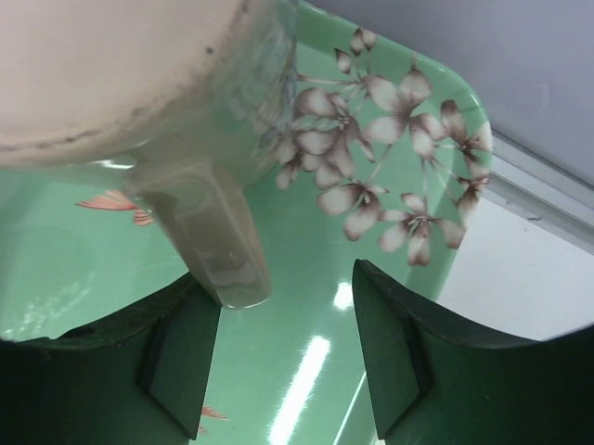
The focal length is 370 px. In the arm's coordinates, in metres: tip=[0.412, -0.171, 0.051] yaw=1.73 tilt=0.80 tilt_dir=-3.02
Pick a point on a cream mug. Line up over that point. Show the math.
Cream mug: at (155, 99)
Going straight down, the gripper lands at: (285, 252)
Gap right in the image ≈ -0.021 m
Gap up in the image ≈ 0.041 m
Image right, in the arm's axes = (cos(yaw), sin(yaw)) = (cos(1.73), sin(1.73)) = (-0.159, 0.987)
Image up, in the arm's axes = (-sin(yaw), cos(yaw)) = (-0.987, -0.159)
Move = gap right * image right + gap up * image up = -0.021 * (-0.159, 0.987) + 0.041 * (-0.987, -0.159) = (-0.037, -0.027) m
New position = tip + move = (0.412, -0.171) + (-0.037, -0.027) = (0.375, -0.198) m
Distance to move = sqrt((-0.037)^2 + (-0.027)^2) = 0.046 m
Lined up before moving (within 0.02 m)? 0.046 >= 0.02, so no
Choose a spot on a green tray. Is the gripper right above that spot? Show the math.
Green tray: at (288, 384)
Going straight down, the gripper lands at: (285, 252)
Gap right in the image ≈ 0.003 m
Gap up in the image ≈ -0.072 m
Image right, in the arm's axes = (cos(yaw), sin(yaw)) = (cos(1.73), sin(1.73)) = (-0.159, 0.987)
Image up, in the arm's axes = (-sin(yaw), cos(yaw)) = (-0.987, -0.159)
Move = gap right * image right + gap up * image up = 0.003 * (-0.159, 0.987) + (-0.072) * (-0.987, -0.159) = (0.071, 0.014) m
New position = tip + move = (0.412, -0.171) + (0.071, 0.014) = (0.483, -0.157) m
Distance to move = sqrt(0.071^2 + 0.014^2) = 0.072 m
Lined up (within 0.02 m)? 0.072 >= 0.02, so no
